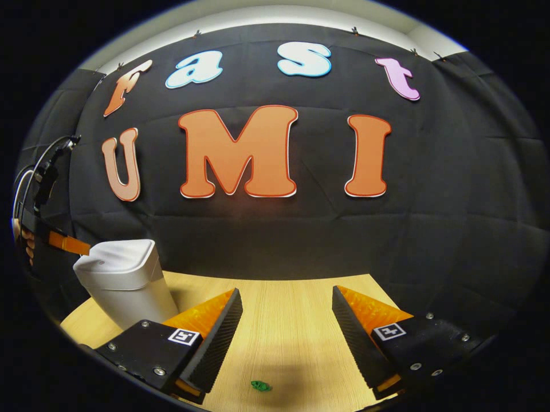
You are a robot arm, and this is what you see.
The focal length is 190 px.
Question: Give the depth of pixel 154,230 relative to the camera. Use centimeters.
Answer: 56.2 cm

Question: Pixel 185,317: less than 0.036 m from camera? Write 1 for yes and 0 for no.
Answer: 0

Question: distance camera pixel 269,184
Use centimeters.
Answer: 53.8 cm

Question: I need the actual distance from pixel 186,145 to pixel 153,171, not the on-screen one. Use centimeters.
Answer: 16.2 cm

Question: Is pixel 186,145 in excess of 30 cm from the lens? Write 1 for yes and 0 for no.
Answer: 1

